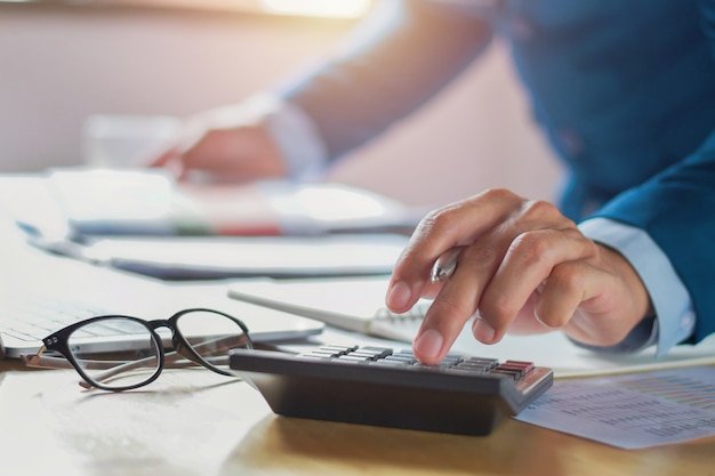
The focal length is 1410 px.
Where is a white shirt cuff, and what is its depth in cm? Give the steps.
Position in the image: (651, 277)
Endpoints: (607, 218), (688, 337)
Size in the image = √((688 − 607)² + (337 − 218)²) = 144 px
True size ≈ 8.5 cm
Distance = focal length × true size / size in the image = 1410 × 8.5 / 144 = 83.2 cm
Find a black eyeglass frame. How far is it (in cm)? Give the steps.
Position in the image: (151, 325)
Endpoints: (39, 351), (249, 337)
Size in the image = √((249 − 39)² + (351 − 337)²) = 210 px
True size ≈ 10.5 cm
Distance = focal length × true size / size in the image = 1410 × 10.5 / 210 = 70.5 cm
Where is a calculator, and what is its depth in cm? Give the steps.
Position in the image: (392, 386)
Endpoints: (232, 368), (543, 393)
Size in the image = √((543 − 232)² + (393 − 368)²) = 312 px
True size ≈ 14.0 cm
Distance = focal length × true size / size in the image = 1410 × 14.0 / 312 = 63.3 cm
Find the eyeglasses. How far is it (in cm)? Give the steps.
Position in the image: (143, 347)
Endpoints: (24, 358), (248, 336)
Size in the image = √((248 − 24)² + (358 − 336)²) = 225 px
True size ≈ 12.0 cm
Distance = focal length × true size / size in the image = 1410 × 12.0 / 225 = 75.2 cm
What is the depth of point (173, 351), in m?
0.749
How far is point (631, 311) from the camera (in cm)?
80.5
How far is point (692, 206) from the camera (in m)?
0.864
